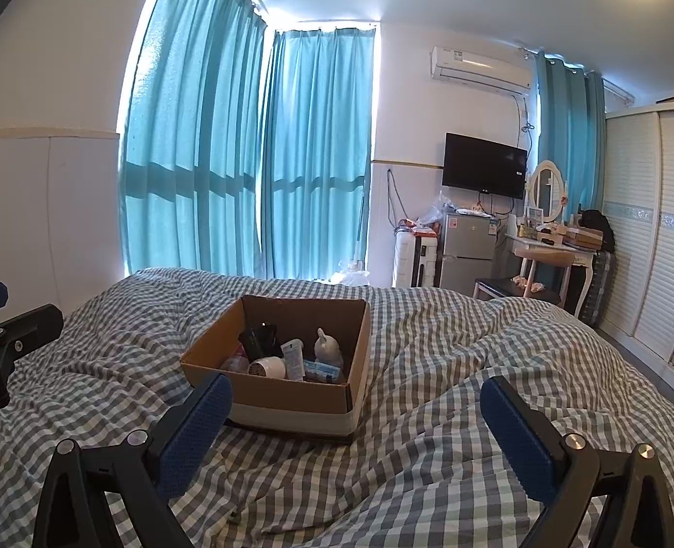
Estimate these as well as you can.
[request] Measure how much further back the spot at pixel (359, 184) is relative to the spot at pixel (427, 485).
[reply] around 226 cm
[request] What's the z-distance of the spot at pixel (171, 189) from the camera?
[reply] around 127 cm
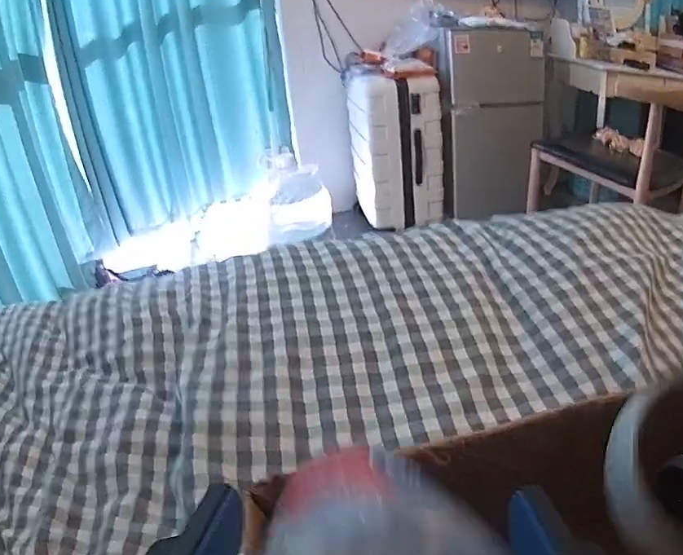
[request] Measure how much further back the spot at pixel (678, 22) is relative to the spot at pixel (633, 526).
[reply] around 181 cm
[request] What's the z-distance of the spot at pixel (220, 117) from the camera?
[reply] around 208 cm
